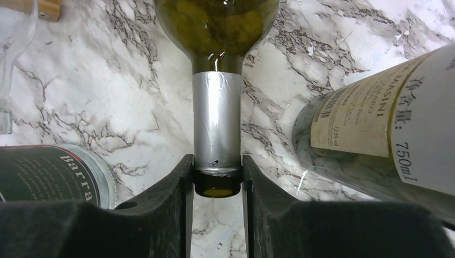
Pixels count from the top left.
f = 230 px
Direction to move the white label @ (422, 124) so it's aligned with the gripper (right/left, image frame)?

left

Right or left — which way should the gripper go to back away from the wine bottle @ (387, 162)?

left

